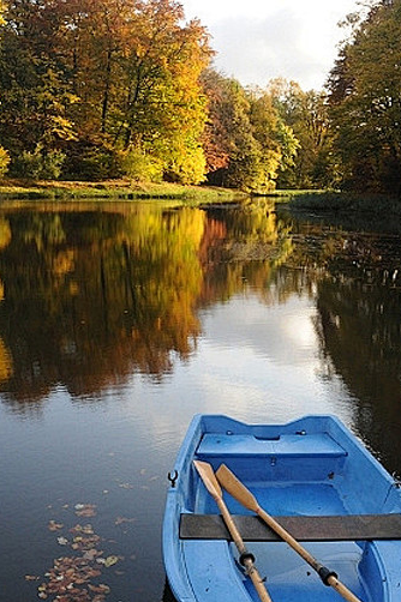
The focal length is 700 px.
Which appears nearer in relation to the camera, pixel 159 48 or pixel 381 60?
pixel 381 60

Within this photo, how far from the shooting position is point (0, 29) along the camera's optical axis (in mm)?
51264

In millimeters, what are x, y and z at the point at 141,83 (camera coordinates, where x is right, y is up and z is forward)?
(-4363, 15931, 52705)

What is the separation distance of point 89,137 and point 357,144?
77.6 ft

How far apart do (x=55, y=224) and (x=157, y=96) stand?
26657mm

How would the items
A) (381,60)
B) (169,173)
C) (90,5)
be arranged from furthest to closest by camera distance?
1. (169,173)
2. (90,5)
3. (381,60)

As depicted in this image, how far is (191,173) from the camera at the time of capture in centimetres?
5916

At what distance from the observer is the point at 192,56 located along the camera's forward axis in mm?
52369

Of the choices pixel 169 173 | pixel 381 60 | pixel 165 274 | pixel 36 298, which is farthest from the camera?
pixel 169 173

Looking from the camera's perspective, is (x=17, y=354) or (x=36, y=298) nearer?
(x=17, y=354)

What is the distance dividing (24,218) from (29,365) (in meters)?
22.1

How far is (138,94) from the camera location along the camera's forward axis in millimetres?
53125

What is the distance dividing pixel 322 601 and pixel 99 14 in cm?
5174

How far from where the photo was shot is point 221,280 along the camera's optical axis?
18139mm

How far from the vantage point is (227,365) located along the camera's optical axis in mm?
10527

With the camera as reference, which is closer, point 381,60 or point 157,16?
point 381,60

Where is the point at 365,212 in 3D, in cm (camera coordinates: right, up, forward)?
(862, 457, 3695)

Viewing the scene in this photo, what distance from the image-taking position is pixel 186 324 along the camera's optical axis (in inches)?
517

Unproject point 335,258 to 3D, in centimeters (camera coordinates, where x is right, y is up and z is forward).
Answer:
(425, 133, 2218)

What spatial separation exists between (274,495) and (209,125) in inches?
2502

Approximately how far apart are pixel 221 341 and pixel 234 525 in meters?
7.53

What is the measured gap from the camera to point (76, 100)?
5015 centimetres

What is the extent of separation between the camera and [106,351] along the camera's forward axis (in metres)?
11.0
